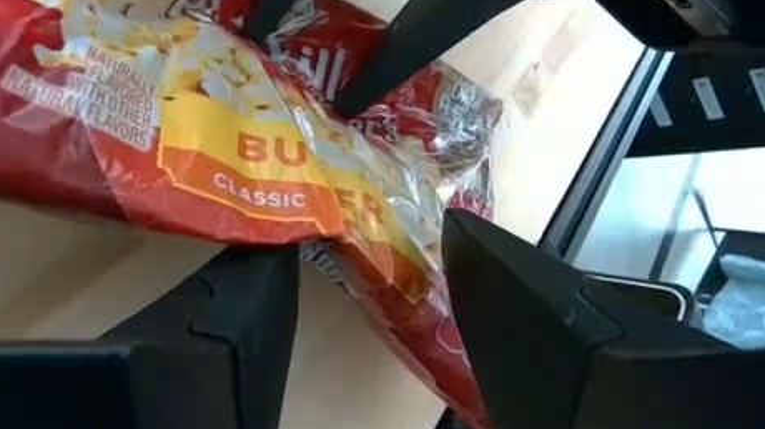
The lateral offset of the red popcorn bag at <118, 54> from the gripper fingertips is 0.05 m left.
